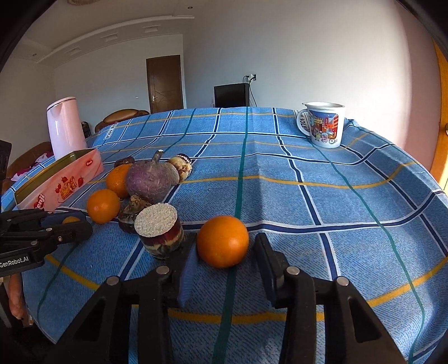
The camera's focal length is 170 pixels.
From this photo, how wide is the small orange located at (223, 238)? 3.4 centimetres
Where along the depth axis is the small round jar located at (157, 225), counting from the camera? 10.9 centimetres
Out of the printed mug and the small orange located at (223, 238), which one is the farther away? the printed mug
